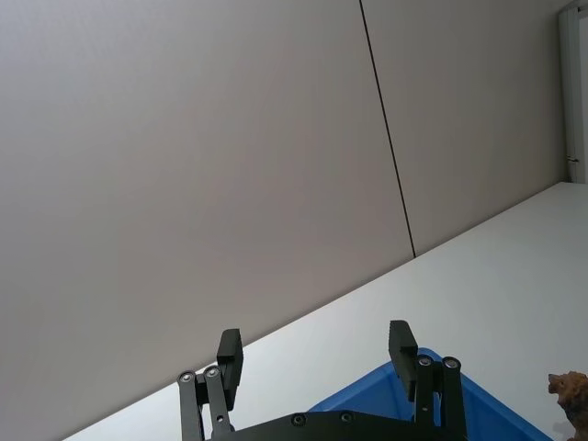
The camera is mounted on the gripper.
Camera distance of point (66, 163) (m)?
0.445m
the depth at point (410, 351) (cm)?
15.8cm
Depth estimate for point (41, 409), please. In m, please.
0.476m
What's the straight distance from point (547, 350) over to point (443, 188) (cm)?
35.4cm
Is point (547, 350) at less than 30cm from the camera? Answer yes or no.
No
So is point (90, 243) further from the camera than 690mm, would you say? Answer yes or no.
No
